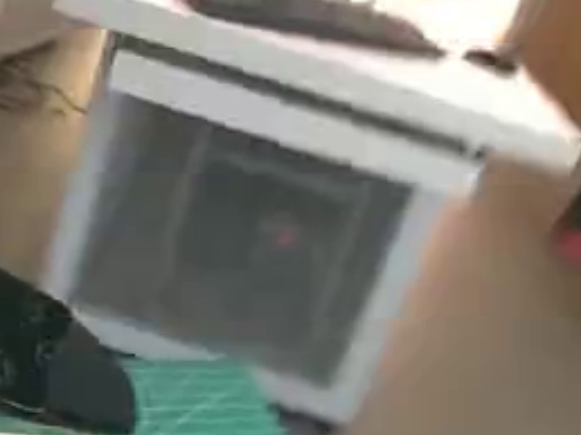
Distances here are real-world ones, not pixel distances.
Measured point to point, the spot at (320, 222) and the spot at (131, 246) are 0.9 ft apart.
Going straight from the spot at (280, 278) to the spot at (397, 278) covers 0.6 ft.
The distance from the camera to the spot at (224, 98) is 3.9 ft.
The range from the camera to the spot at (397, 278) is 4.6 ft.
The distance between the lens and the spot at (131, 246) is 4.4 ft.
Straight-line distance, the spot at (289, 327) to the spot at (224, 98): 1.4 ft.
